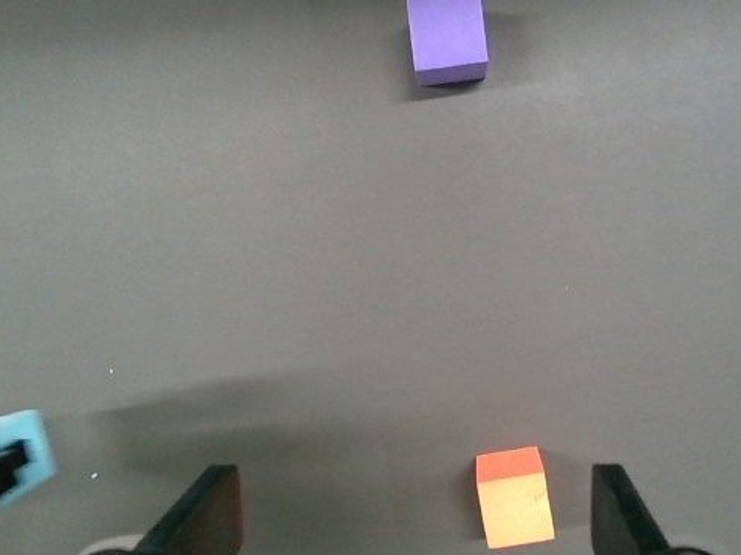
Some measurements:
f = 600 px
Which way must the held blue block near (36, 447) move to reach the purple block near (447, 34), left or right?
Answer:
right
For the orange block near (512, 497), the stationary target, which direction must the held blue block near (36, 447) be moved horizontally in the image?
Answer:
right
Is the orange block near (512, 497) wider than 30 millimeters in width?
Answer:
yes
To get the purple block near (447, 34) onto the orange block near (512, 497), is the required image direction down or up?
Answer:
down
